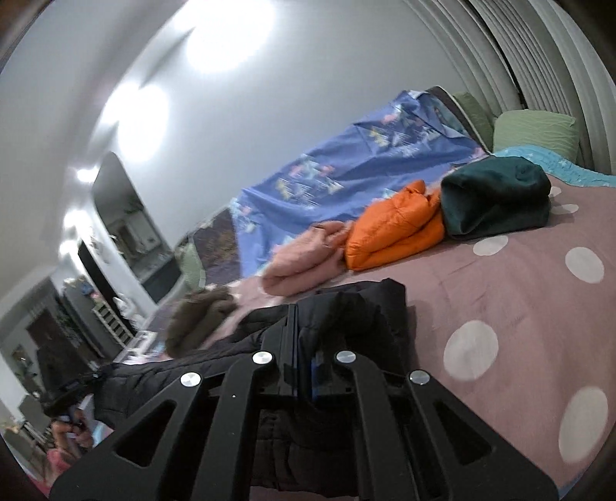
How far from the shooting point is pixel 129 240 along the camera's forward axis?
10.770ft

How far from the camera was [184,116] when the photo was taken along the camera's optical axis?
150.0 cm

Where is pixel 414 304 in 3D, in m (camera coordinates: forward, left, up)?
(0.321, -0.164, -0.082)

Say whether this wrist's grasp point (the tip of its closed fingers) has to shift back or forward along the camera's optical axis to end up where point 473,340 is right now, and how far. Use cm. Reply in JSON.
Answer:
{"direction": "forward", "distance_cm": 7.1}

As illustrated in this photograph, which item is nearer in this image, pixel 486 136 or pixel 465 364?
pixel 465 364

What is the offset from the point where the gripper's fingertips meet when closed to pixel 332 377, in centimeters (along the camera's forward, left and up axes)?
(-5.5, -0.9, -0.8)

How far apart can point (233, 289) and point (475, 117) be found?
1.595 meters

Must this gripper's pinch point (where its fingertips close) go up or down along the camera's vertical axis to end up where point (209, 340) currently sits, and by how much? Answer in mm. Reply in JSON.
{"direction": "down", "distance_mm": 253}

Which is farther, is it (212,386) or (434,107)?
(434,107)

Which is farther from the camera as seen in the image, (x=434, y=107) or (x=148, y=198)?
(x=148, y=198)

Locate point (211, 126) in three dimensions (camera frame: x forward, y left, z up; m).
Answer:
(1.483, 0.683, 0.908)

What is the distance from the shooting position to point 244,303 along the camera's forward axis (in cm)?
95.4

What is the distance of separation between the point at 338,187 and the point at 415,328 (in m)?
1.020

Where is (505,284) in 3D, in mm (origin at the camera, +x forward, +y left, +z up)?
(221, -260, -46)

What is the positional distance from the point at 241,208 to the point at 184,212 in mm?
710

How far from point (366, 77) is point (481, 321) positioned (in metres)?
1.463

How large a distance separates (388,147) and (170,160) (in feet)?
5.555

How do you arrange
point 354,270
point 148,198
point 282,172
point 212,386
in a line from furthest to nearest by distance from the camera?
point 148,198
point 282,172
point 354,270
point 212,386

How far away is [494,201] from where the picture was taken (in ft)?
1.003

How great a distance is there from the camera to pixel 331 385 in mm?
70

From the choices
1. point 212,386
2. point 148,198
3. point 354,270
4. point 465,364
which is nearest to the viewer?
point 212,386

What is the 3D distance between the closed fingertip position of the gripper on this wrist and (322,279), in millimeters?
429

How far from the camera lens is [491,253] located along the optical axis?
0.285 meters

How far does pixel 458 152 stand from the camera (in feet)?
2.938

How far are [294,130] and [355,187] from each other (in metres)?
0.573

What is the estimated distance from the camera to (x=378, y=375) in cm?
6.9

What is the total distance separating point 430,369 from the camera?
0.210 m
